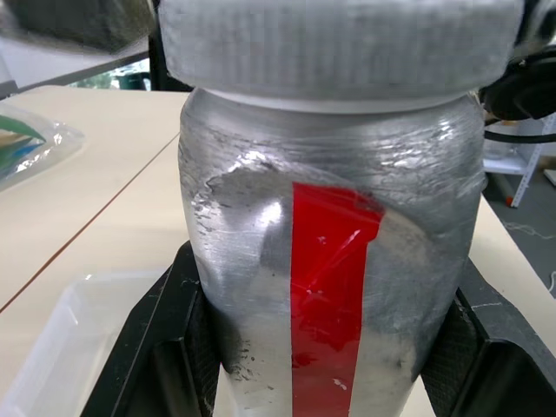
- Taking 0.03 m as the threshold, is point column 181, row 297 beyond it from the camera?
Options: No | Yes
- Yes
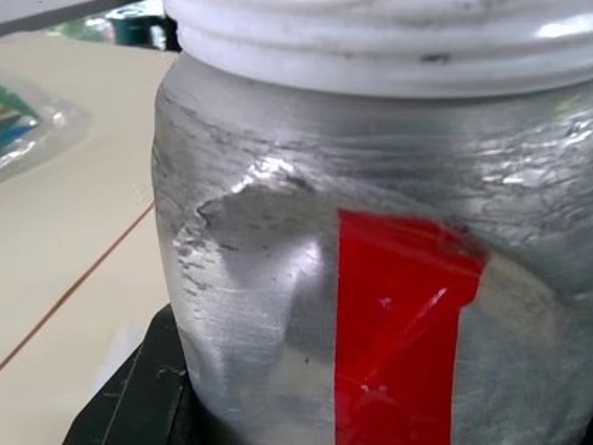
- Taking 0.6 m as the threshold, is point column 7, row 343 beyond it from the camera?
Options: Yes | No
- No
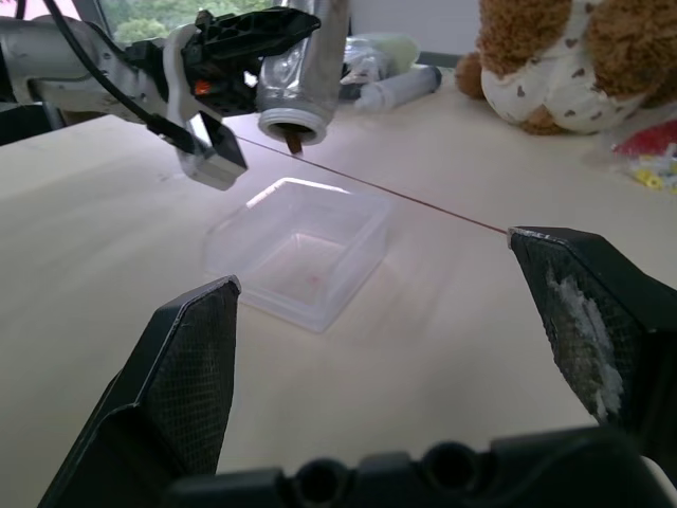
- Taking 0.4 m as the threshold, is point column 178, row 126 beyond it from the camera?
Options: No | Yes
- No
